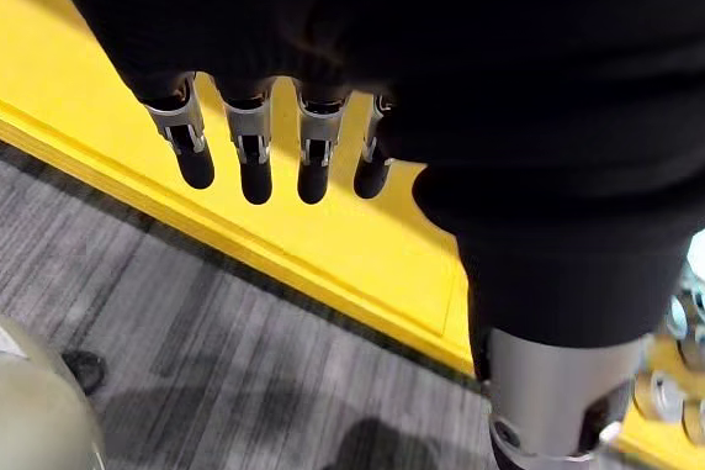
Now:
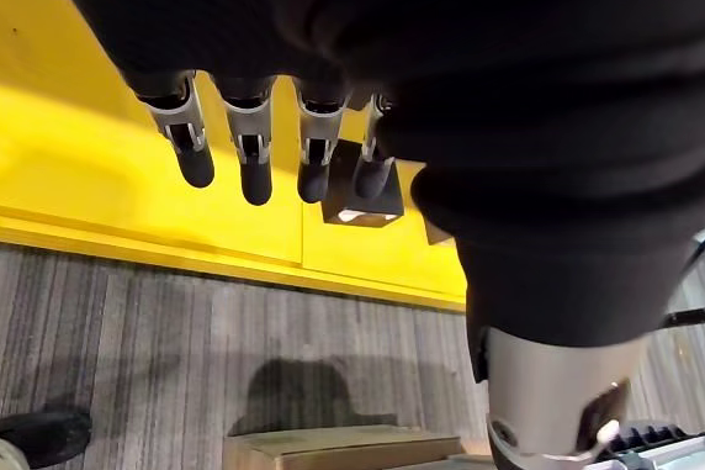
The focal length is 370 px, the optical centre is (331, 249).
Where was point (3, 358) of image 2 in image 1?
[166, 340]
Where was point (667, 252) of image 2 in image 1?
on the gripper
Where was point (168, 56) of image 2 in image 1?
on the gripper
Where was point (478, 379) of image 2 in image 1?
on the gripper
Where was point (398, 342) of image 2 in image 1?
hidden
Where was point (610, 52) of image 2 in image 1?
on the gripper
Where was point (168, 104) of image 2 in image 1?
on the gripper
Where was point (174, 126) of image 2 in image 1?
on the gripper
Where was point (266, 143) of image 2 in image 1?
on the gripper
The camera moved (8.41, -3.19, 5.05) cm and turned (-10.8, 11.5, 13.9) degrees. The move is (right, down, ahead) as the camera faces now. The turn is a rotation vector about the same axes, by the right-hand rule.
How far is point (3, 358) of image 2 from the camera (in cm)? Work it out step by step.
Match in image 1: (166, 340)
Lens distortion: small
Without the rotation = (166, 340) rotated by (10.8, -11.5, -13.9) degrees = (98, 323)
Shift in x = 98 - 3 = 95 px
Pixels from centre = 98 - 331 = -233 px
Depth = (focal length * move right - pixels from centre * move ahead) / shift = (370 * 8.41 - (-233) * 5.05) / 95 = (3111.7 - (-1176.65)) / 95 = 4288.35 / 95 = 45.1 cm
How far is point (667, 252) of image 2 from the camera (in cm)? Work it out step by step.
Match in image 1: it moves with the camera, so can't triangulate
Depth by eye ~ 5.3 cm
